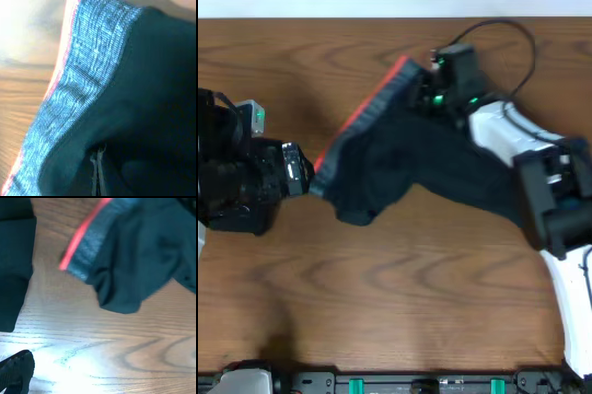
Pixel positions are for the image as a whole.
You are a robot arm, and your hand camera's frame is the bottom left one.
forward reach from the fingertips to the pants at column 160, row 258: 0.294 meters.
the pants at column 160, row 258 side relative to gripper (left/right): Right.
